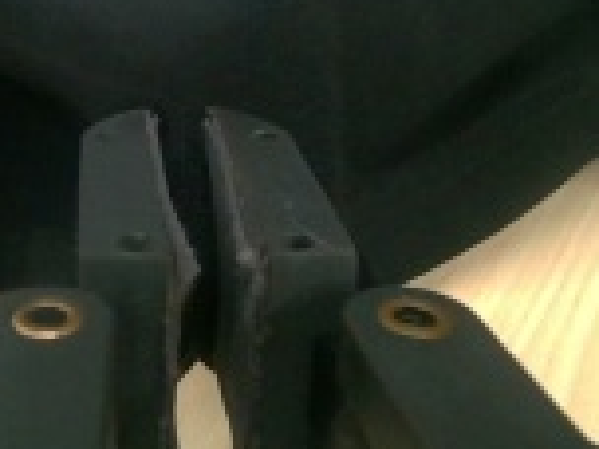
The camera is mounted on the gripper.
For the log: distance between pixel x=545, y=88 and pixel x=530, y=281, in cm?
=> 3.7 cm
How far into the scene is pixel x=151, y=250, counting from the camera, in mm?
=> 78 mm
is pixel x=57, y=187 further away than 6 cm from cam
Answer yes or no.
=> Yes
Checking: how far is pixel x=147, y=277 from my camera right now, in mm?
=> 77 mm
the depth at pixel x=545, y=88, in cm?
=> 17.8 cm
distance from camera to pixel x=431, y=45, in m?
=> 0.166 m
